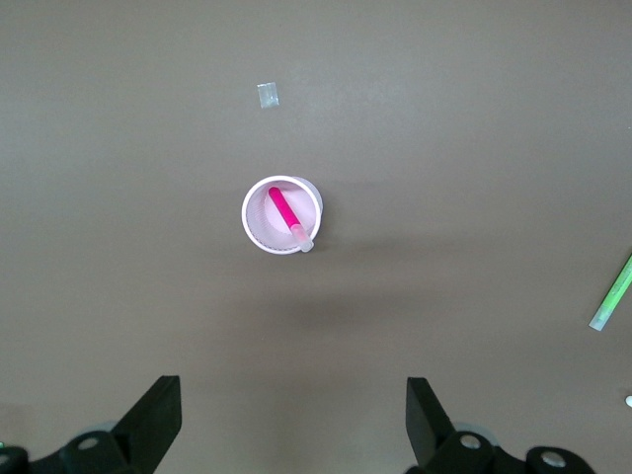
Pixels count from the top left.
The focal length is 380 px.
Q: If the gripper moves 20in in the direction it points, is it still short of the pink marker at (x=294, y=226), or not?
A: No.
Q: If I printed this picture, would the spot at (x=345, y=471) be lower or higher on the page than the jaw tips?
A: Lower.
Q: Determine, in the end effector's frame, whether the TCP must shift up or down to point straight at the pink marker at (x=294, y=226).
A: up
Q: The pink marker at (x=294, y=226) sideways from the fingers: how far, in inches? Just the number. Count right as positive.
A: -0.7
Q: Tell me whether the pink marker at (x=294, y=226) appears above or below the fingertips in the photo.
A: Above.
